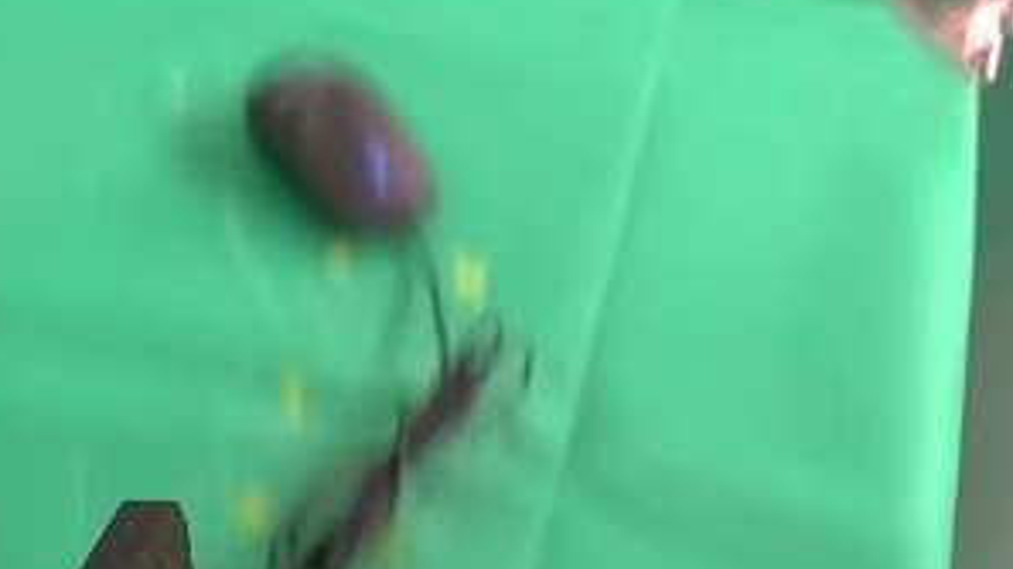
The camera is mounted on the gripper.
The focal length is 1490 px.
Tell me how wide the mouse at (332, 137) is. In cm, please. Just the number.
5.3

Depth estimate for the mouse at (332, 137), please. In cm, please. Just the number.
62.3

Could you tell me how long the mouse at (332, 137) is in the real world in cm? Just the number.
9.3

